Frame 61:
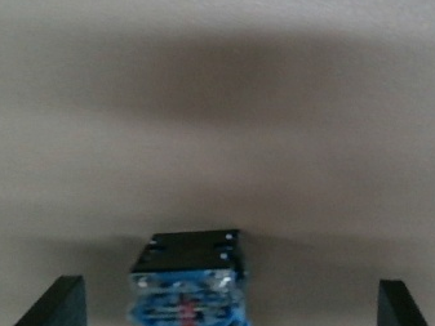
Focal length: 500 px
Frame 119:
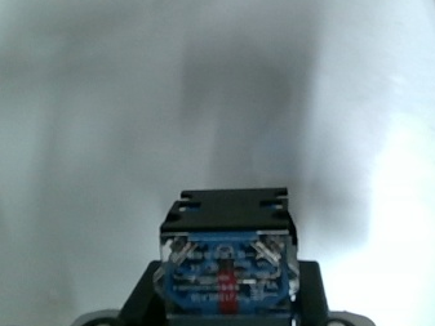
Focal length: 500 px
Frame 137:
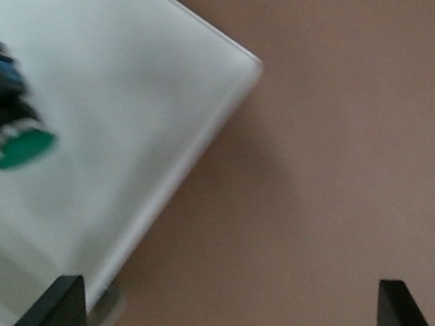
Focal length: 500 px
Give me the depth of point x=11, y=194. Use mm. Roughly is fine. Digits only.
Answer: 349
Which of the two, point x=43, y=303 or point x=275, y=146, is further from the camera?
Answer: point x=275, y=146
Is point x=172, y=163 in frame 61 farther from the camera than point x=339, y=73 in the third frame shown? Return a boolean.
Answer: false
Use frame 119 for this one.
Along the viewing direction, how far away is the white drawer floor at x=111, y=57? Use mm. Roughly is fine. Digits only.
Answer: 221
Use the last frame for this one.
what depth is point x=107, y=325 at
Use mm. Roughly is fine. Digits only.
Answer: 423
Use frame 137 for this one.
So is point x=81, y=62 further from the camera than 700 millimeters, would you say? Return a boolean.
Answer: false
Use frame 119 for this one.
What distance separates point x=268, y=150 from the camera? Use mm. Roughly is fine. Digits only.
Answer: 216
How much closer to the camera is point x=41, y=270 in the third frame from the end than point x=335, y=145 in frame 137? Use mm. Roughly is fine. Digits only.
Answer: 185
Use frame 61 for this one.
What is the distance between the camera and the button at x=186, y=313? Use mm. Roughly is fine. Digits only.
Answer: 166
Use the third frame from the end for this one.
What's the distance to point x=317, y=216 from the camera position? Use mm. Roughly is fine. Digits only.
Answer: 180
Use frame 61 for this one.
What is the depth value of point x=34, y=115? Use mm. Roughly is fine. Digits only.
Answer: 179
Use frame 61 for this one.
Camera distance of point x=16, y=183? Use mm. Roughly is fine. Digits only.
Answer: 188
